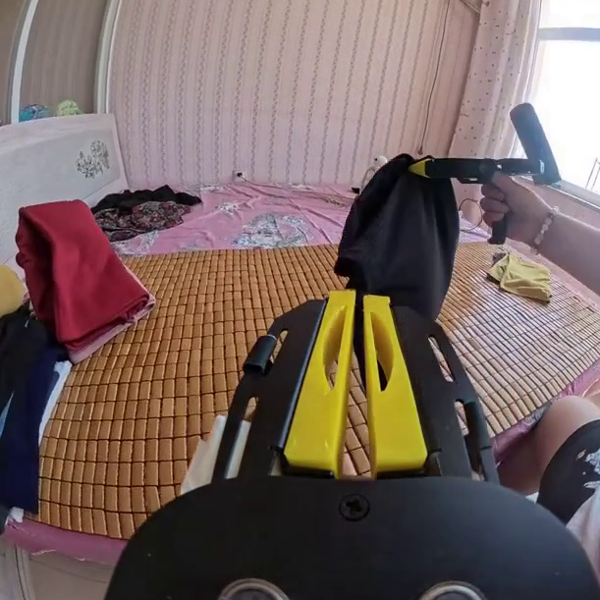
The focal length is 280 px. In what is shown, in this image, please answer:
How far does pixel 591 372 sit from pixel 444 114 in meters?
2.100

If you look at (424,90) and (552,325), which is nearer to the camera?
(552,325)

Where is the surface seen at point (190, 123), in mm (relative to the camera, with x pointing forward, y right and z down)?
(1495, -741, -1073)

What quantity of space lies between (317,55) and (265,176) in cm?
88.8

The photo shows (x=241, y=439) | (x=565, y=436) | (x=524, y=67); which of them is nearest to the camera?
(x=241, y=439)

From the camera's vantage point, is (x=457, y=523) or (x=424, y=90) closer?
(x=457, y=523)

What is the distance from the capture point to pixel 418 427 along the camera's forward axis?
6.3cm

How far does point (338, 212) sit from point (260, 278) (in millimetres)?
718

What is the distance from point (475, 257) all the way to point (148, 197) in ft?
5.159

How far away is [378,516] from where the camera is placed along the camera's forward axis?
0.143 feet

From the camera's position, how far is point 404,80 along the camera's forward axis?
4.918ft

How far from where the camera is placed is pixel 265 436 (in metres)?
0.068

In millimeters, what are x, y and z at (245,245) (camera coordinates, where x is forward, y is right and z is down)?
(977, -195, -187)

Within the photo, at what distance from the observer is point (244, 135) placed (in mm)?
1623

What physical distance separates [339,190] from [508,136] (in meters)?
1.233

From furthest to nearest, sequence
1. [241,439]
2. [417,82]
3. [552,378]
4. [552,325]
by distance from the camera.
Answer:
[417,82], [552,325], [552,378], [241,439]

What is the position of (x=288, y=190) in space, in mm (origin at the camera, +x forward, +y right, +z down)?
(1638, -92, -669)

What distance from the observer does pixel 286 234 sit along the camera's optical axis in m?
1.075

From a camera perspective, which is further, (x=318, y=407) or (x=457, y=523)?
(x=318, y=407)

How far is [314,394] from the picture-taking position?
0.254 feet

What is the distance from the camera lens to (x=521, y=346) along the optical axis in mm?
546

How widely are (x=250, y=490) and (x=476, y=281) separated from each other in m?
0.988

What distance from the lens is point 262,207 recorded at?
1.350 metres
